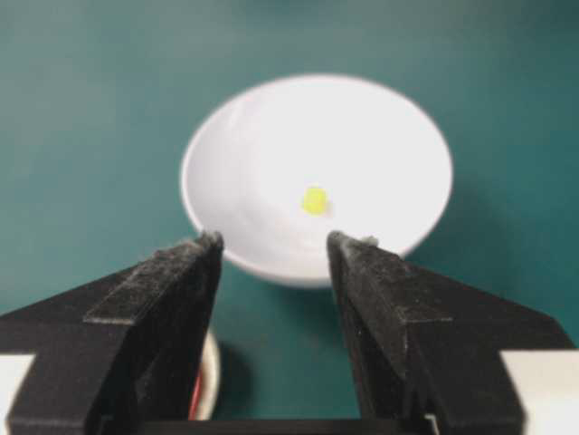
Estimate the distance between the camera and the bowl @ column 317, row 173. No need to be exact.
Somewhere near 400 mm.
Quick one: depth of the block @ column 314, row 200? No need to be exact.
About 376 mm.
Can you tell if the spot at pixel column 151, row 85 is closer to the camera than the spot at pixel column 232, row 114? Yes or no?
no
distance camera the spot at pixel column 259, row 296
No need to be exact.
I'd say 365 mm.
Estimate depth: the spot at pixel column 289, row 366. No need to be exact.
Approximately 336 mm.
